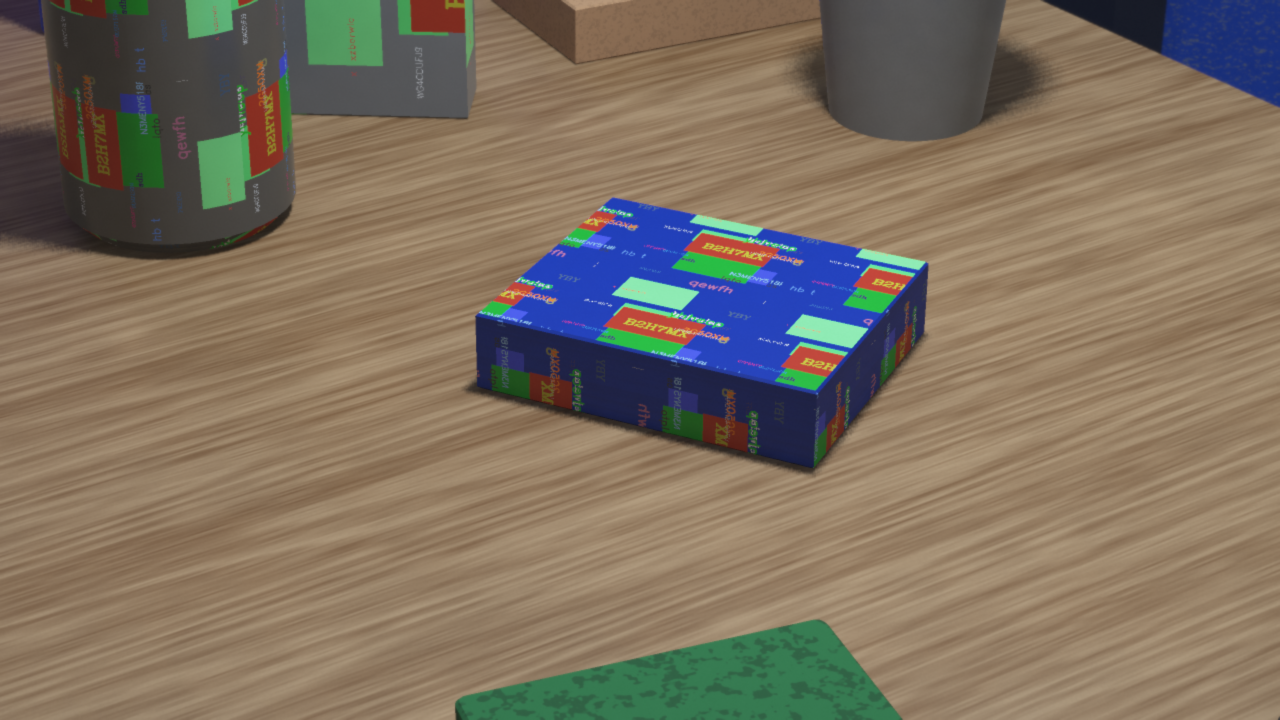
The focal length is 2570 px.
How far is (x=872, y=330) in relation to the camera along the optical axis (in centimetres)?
76.9

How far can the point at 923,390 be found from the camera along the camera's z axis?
31.01 inches

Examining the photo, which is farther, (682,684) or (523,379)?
(523,379)

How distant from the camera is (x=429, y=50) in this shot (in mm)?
957

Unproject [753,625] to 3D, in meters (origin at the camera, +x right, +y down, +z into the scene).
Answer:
(0.030, 0.070, 0.676)

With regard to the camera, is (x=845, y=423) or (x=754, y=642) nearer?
(x=754, y=642)

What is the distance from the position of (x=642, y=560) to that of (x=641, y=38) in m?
0.373

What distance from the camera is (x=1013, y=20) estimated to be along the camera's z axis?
1064 mm

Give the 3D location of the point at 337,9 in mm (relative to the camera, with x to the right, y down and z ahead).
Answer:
(-112, -130, 952)

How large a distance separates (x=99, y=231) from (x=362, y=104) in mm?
140

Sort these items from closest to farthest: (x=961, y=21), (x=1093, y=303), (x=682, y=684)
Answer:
(x=682, y=684) → (x=1093, y=303) → (x=961, y=21)

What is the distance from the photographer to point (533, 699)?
1.982ft

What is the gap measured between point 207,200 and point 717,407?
0.208 m

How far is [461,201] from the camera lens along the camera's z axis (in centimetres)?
90.6

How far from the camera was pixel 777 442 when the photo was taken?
0.747m

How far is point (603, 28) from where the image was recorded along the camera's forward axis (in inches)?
40.04

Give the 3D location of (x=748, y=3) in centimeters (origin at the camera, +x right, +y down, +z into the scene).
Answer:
(4.4, -14.5, 104.4)

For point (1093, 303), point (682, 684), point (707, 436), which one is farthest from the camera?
point (1093, 303)

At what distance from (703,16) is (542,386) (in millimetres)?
304

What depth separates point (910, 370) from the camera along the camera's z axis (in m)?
0.799

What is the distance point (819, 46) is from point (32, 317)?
359 millimetres

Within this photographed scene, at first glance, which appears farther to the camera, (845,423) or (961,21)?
(961,21)
